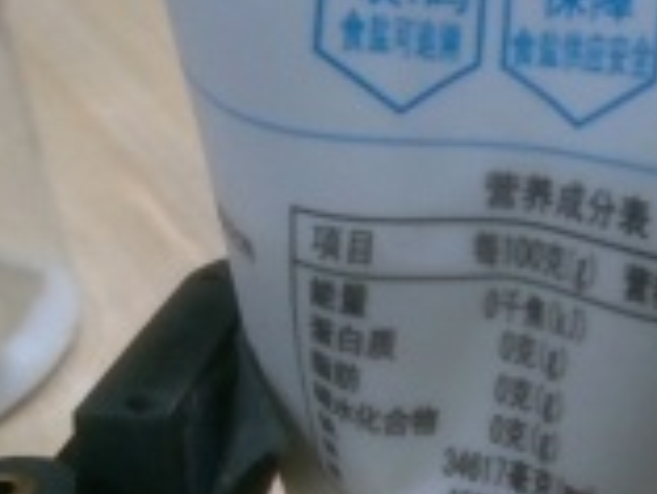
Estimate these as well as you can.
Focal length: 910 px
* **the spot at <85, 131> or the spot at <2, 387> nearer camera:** spot at <2, 387>
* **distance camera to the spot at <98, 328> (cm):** 23.0
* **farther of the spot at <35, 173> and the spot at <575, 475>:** spot at <35, 173>
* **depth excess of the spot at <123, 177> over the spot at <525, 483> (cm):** 22.9
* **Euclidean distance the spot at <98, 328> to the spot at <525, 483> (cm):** 18.3
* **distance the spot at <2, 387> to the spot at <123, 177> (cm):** 10.1
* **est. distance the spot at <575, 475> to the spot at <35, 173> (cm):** 16.4
